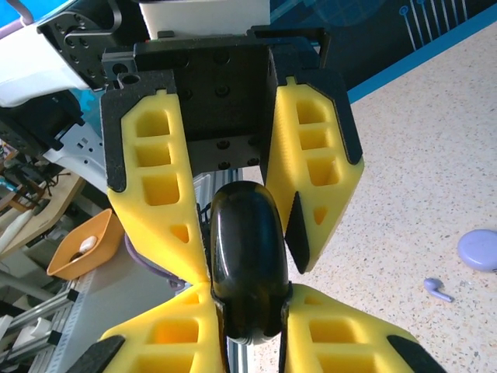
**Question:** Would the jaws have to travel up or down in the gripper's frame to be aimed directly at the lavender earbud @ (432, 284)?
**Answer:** down

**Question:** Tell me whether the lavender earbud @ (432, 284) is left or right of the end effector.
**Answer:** right

